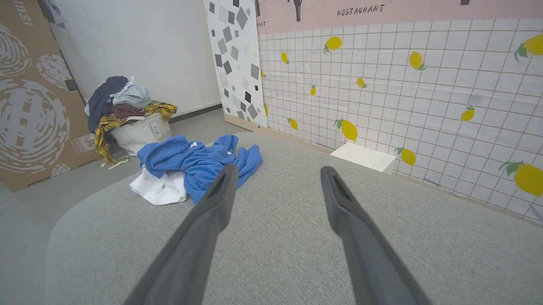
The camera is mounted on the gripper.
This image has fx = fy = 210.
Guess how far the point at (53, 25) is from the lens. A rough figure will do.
114 centimetres.

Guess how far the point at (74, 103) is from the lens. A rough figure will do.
119 centimetres.

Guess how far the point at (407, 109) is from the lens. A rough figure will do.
74 centimetres.

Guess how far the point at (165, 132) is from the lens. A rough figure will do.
143 centimetres.

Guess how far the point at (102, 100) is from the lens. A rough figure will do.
117 centimetres.

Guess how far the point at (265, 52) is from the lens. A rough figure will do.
112 centimetres.

